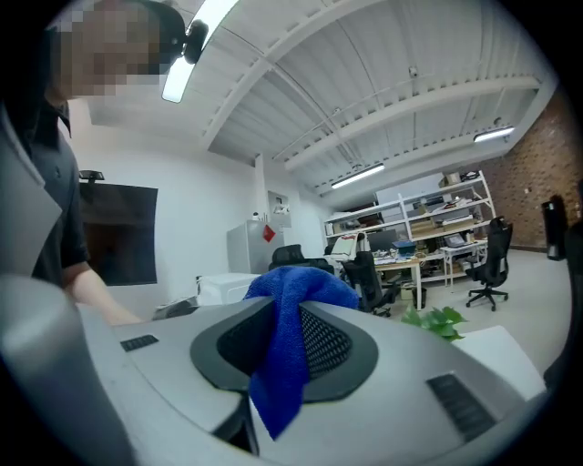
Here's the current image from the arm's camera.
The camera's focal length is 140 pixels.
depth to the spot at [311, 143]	2.16 m
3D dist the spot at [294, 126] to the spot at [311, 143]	0.50 m
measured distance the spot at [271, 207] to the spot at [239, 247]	0.93 m
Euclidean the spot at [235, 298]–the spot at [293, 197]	2.22 m
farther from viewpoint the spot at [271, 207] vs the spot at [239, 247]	the spot at [271, 207]
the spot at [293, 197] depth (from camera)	2.62 m
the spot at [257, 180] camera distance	2.23 m
